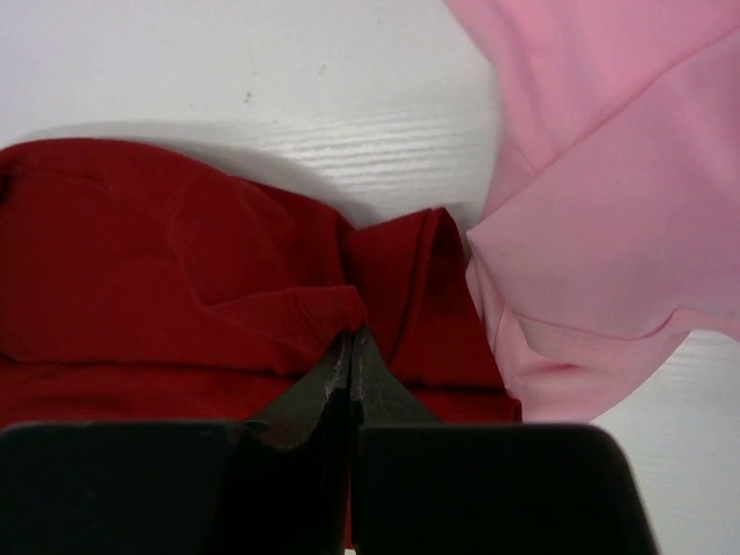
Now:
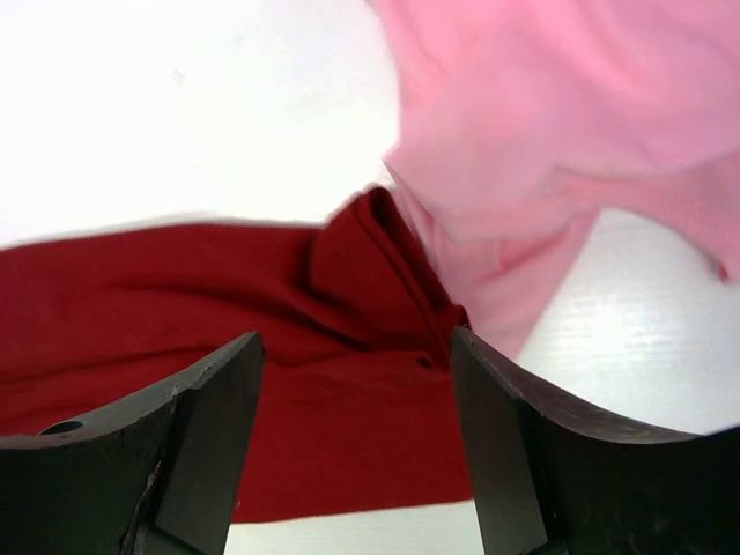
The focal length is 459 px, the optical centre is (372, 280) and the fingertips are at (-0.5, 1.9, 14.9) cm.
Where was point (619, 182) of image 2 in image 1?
[737, 324]
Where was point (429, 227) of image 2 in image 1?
[500, 309]
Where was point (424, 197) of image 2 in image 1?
[509, 290]
